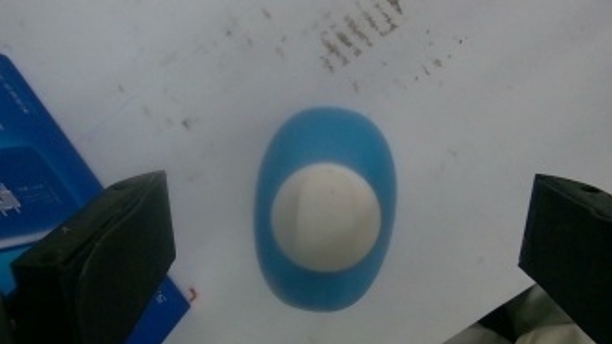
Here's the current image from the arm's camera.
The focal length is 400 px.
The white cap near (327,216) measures 1.3 in across.
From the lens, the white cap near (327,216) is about 4.8 in away.
